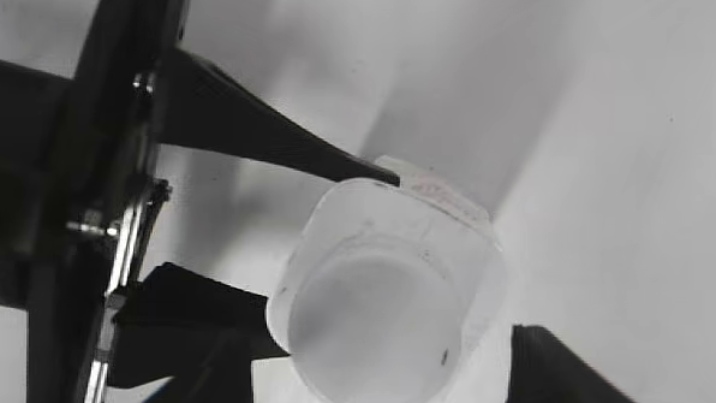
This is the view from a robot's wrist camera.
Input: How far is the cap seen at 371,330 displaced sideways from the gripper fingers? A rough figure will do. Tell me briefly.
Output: About 2 millimetres left.
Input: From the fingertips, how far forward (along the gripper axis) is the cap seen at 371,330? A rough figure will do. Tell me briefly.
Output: 12 millimetres in the pointing direction.
